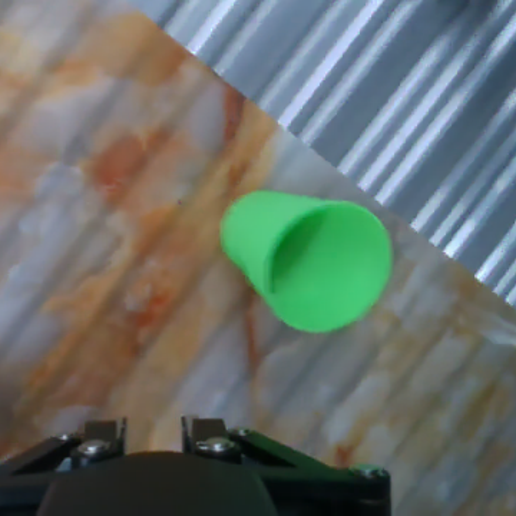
Give me the depth of the green cup. Use centimeters.
42.3 cm
Before the grasp: does the green cup fit within a 8 cm grip aperture? Return a boolean.
False
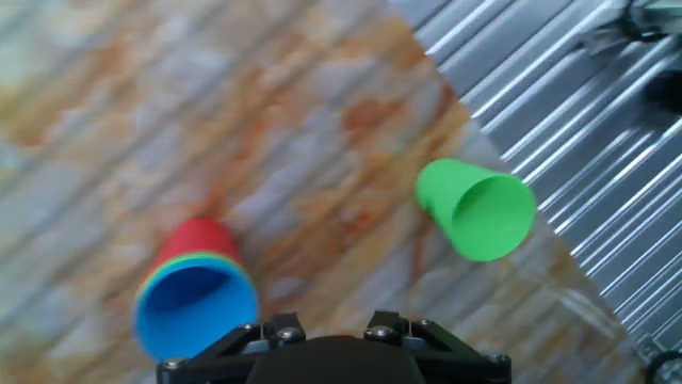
Give me the depth of the green cup. Use centimeters.
45.2 cm
